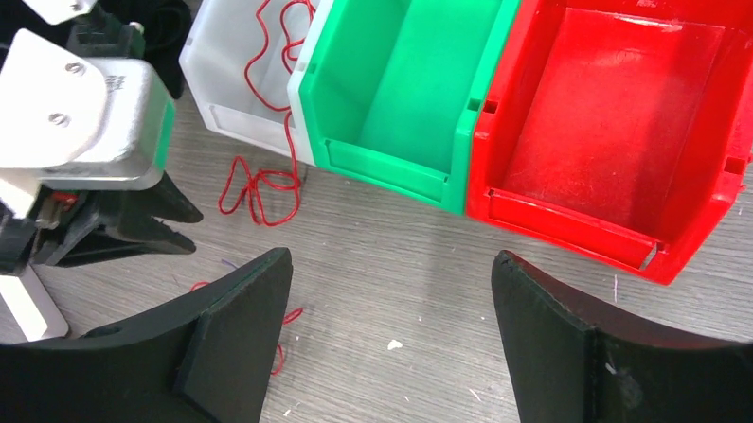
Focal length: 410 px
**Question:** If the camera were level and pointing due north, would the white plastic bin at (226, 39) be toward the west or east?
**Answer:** west

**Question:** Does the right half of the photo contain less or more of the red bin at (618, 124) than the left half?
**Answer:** more

